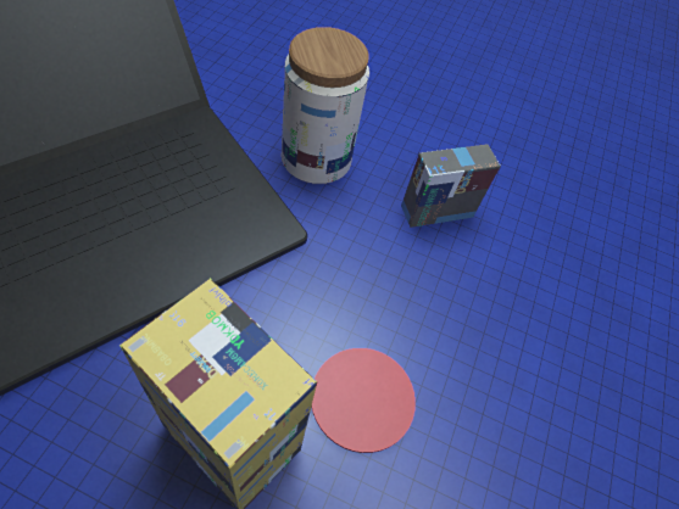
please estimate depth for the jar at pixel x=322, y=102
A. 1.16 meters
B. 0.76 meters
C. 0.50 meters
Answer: C. 0.50 meters
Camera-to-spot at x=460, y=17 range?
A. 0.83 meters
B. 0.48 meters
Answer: A. 0.83 meters
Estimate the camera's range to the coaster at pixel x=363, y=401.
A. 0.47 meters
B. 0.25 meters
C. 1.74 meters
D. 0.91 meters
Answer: A. 0.47 meters
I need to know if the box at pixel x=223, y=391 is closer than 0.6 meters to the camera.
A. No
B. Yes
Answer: B. Yes
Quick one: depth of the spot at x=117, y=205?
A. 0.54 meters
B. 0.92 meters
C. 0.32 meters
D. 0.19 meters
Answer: A. 0.54 meters
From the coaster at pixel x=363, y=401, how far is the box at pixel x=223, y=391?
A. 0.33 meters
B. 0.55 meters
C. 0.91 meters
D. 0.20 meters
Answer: D. 0.20 meters
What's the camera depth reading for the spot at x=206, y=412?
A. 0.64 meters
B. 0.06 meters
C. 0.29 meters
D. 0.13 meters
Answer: C. 0.29 meters
